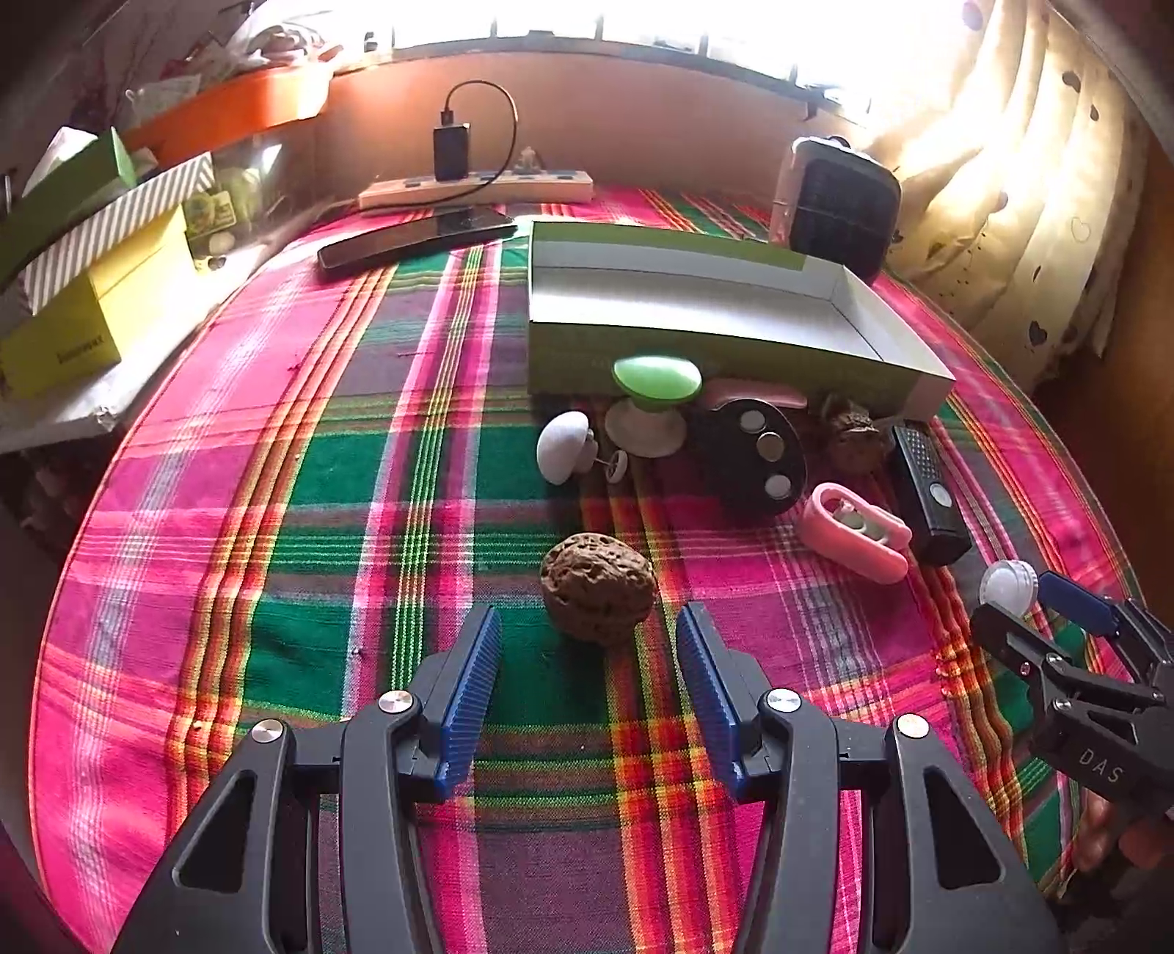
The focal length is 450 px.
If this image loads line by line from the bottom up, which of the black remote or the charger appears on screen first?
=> The black remote.
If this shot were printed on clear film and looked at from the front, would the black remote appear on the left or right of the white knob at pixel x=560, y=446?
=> Right.
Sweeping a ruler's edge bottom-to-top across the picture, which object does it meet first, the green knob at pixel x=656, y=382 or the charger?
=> The green knob.
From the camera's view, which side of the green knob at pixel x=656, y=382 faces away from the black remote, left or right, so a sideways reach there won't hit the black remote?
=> Left.
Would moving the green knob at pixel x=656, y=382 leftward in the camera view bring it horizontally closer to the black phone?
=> Yes.
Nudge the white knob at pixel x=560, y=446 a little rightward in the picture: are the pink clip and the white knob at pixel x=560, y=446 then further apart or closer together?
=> Closer together.
